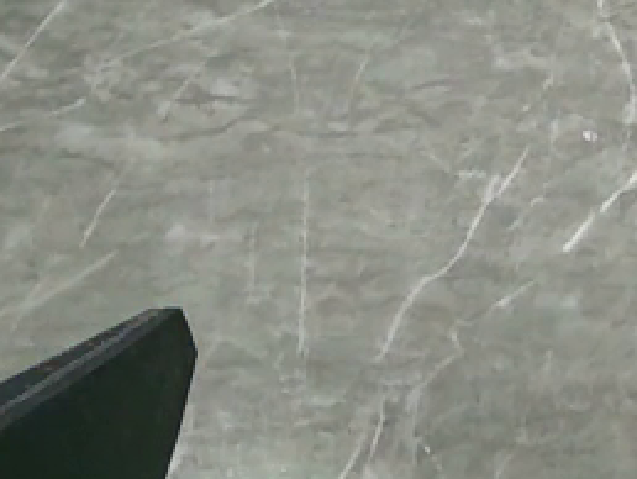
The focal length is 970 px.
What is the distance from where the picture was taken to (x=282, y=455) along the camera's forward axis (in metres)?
0.41

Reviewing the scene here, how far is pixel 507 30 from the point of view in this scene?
0.50 metres

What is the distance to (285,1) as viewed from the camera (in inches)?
19.86

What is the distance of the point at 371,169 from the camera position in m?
0.47

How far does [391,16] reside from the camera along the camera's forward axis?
50.2 centimetres

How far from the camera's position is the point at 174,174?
0.46 m

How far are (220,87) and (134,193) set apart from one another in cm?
6.8

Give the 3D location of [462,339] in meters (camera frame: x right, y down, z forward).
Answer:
(0.065, 0.045, 0.430)

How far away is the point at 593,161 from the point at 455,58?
89 mm

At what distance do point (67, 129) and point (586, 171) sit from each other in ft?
0.81

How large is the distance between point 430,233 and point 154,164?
5.15 inches

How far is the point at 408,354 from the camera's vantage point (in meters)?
0.43

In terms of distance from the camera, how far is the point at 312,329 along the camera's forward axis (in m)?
0.43

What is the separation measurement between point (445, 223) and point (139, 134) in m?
0.15

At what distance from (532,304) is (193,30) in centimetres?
21.5

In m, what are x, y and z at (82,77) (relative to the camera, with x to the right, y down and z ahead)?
(-0.109, -0.077, 0.484)

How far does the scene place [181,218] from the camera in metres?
0.45

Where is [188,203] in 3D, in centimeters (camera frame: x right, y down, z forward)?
(-5.7, -1.6, 45.6)
